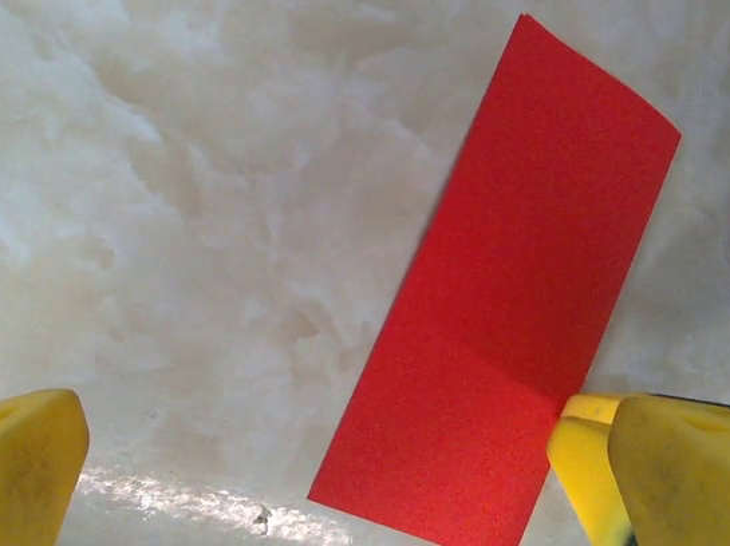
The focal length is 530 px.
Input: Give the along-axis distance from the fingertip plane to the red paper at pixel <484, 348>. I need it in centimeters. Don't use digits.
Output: Ten centimetres.
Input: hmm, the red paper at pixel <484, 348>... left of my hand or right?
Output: Right.
